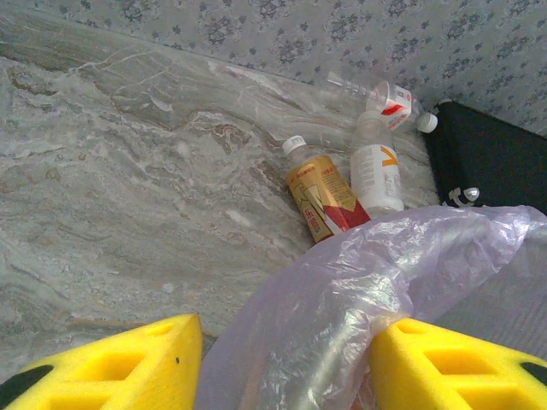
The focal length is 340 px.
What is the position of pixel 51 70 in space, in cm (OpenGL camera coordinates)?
(-26.9, 16.1, -39.4)

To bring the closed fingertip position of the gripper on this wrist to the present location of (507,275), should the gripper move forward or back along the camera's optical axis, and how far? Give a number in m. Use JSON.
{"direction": "forward", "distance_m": 0.040}

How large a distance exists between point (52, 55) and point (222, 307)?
1.197ft

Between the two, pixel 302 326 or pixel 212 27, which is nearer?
pixel 302 326

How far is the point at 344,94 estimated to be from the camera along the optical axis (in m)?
0.590

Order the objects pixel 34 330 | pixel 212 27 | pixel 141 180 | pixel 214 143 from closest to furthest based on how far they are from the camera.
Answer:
pixel 34 330
pixel 141 180
pixel 214 143
pixel 212 27

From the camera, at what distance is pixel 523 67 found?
1.958 ft

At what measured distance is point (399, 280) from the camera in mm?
92

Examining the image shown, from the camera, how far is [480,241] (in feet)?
0.391

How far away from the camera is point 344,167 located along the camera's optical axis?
0.511m

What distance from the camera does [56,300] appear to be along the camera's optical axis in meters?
0.299

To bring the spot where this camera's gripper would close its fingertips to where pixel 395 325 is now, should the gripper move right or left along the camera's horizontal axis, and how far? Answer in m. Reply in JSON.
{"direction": "right", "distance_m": 0.027}

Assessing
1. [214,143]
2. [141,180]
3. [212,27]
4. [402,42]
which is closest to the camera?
[141,180]

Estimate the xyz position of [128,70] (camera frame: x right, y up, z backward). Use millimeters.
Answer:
(-196, 178, -437)

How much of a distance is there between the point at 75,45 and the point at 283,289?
474mm

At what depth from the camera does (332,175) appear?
0.407 metres

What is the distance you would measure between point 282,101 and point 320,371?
49.2 cm

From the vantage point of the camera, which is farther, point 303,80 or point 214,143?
point 303,80

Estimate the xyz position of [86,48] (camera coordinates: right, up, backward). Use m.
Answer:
(-0.246, 0.202, -0.427)

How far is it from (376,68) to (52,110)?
1.592ft

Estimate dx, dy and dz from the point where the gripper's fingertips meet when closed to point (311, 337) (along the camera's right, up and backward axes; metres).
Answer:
(0.007, 0.003, 0.013)

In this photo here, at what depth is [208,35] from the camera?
1.615 feet

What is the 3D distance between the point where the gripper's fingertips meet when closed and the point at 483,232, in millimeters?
81

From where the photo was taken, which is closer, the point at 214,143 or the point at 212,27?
the point at 214,143

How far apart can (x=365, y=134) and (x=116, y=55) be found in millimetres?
378

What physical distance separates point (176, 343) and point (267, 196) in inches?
14.32

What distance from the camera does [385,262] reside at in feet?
0.318
